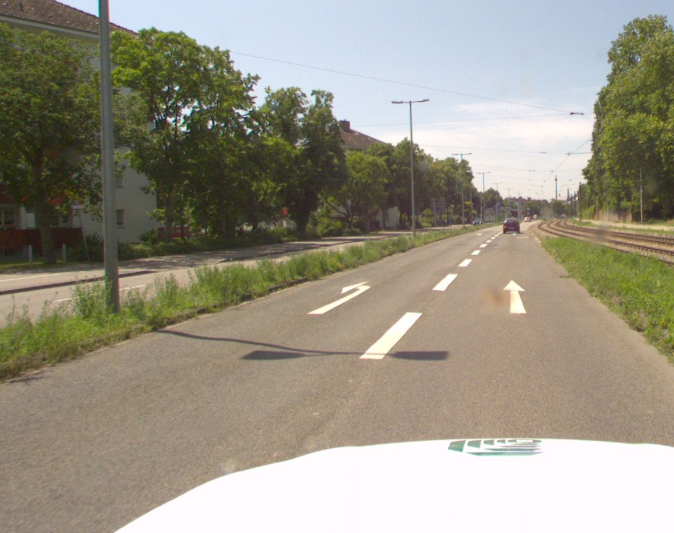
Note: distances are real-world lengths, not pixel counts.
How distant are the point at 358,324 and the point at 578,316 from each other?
341cm

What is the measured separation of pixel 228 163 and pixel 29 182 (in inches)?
505

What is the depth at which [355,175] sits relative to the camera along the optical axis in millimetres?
62782

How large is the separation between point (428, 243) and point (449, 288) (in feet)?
74.6

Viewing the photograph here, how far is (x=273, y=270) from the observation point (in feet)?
45.9

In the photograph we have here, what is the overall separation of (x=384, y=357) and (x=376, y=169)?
5900 centimetres

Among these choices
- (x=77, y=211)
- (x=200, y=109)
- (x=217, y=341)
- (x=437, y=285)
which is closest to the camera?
(x=217, y=341)

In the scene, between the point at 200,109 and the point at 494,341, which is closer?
the point at 494,341

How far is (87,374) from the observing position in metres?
6.92

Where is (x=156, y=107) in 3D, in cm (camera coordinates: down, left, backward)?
(-923, 994, -3674)

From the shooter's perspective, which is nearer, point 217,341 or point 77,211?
point 217,341

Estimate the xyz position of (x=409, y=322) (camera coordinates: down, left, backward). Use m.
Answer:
(0.83, -1.14, -8.65)

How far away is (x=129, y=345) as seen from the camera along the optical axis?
8.29 m

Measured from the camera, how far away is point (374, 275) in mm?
16327

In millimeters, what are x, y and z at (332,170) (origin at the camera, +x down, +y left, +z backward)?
(-8451, -59, -52708)

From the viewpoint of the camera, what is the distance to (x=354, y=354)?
6.79 m

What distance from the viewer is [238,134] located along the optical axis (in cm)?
3827

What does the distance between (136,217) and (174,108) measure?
1084 cm

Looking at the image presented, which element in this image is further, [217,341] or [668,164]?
[668,164]

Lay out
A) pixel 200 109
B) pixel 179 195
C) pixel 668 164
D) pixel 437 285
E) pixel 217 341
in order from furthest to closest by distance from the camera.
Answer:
1. pixel 668 164
2. pixel 200 109
3. pixel 179 195
4. pixel 437 285
5. pixel 217 341

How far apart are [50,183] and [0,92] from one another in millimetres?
4367

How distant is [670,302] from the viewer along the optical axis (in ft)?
22.5

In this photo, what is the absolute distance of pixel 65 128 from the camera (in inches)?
1110
